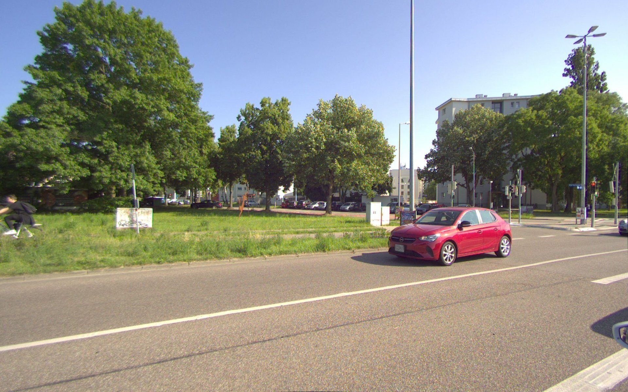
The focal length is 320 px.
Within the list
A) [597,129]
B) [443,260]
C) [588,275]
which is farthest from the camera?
[597,129]

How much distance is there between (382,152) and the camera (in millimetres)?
33337

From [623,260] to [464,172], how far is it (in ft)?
173

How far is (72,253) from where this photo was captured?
7.97 m

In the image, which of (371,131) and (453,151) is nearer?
(371,131)

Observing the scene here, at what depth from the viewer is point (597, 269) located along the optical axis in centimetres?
734

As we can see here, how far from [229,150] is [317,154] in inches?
600

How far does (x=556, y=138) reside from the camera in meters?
47.8

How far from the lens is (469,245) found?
8.62 m

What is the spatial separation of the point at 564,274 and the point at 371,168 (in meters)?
23.9

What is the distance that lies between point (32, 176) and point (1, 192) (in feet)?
24.7

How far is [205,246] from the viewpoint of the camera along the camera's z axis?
9.11 m

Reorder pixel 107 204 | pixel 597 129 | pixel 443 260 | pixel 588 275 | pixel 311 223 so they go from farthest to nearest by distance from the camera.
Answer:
1. pixel 597 129
2. pixel 107 204
3. pixel 311 223
4. pixel 443 260
5. pixel 588 275

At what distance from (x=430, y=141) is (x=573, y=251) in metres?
53.3

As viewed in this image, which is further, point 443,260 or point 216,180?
point 216,180

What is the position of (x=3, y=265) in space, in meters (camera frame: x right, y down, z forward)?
(-6.43, 1.32, 6.60)

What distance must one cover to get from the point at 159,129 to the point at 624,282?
39.7 m

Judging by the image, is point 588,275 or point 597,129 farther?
point 597,129

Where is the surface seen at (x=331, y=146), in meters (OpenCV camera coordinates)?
(1.46, -4.73, 30.47)

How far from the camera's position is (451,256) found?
9.15 metres

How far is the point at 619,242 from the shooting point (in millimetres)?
12433

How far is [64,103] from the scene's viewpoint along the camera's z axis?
2867 centimetres

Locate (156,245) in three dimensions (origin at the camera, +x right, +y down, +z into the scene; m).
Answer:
(-4.43, 1.27, 8.93)
